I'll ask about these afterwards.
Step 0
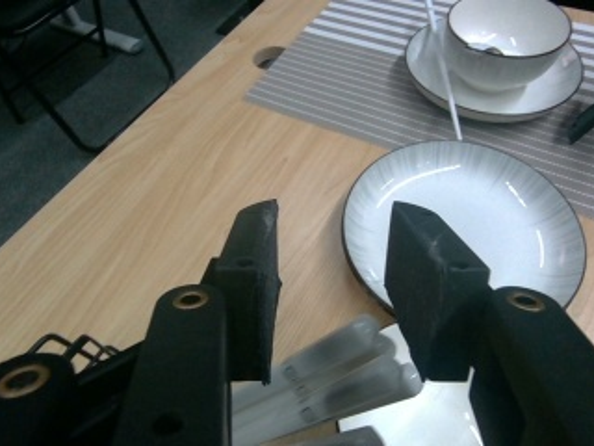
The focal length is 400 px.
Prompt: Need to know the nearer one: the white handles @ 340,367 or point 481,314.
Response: Point 481,314

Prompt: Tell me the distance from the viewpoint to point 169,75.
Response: 142.6 centimeters

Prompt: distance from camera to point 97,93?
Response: 148.1 centimeters

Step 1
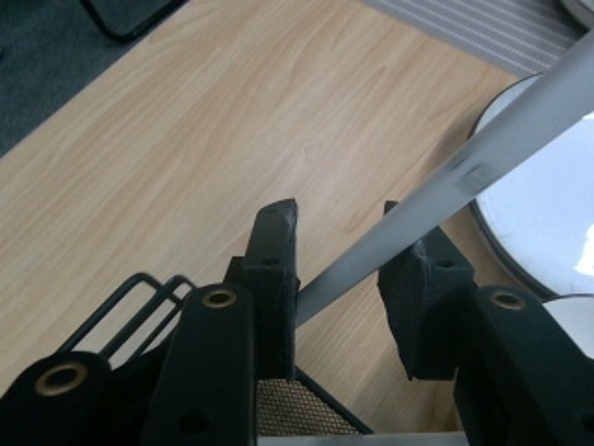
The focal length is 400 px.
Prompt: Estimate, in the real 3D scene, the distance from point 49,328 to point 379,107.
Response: 28.4 centimeters

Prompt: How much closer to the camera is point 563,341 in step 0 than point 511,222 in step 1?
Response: 20.2 centimeters

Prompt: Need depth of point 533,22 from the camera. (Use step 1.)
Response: 35.0 centimeters

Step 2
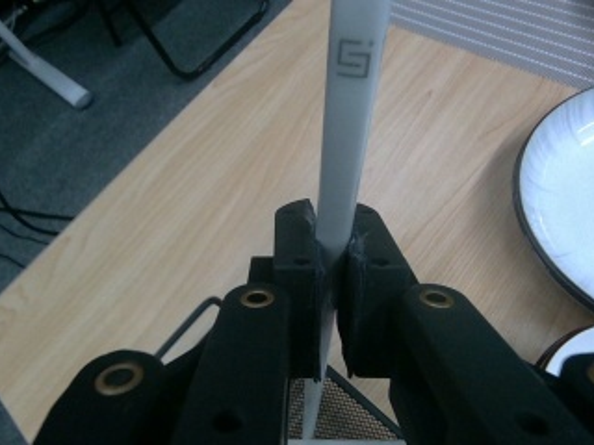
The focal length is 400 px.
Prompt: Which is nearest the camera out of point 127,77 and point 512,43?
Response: Point 512,43

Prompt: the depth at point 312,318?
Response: 8.2 centimeters

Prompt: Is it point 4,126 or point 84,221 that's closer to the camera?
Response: Point 84,221

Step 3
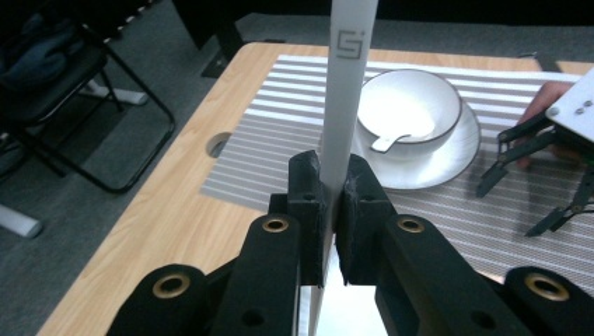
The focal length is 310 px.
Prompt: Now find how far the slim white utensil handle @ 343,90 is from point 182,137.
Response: 46.3 centimeters

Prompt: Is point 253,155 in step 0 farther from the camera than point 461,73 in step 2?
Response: Yes

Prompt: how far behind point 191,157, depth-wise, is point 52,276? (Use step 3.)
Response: 64.0 centimeters

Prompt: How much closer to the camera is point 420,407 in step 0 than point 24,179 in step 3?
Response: 117.1 centimeters

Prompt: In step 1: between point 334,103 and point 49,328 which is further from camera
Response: Point 334,103

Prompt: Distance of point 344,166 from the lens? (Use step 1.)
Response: 30.1 centimeters

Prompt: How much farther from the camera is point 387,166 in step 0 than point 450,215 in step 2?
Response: 5.9 centimeters

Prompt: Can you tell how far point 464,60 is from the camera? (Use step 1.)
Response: 33.7 centimeters

